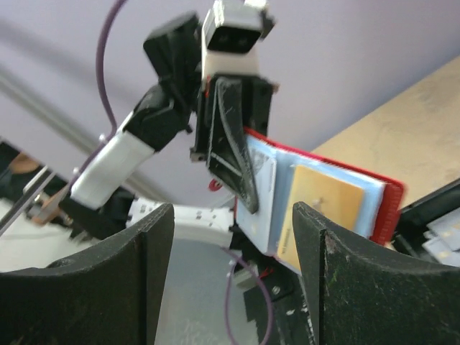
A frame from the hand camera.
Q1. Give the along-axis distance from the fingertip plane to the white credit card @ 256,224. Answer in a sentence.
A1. In the gripper's forward direction, the gap from the tips to the white credit card @ 256,224 measures 47 millimetres.

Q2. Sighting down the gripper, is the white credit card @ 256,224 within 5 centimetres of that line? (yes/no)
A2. No

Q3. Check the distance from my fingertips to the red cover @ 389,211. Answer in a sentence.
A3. The gap from the gripper tips to the red cover @ 389,211 is around 98 millimetres.

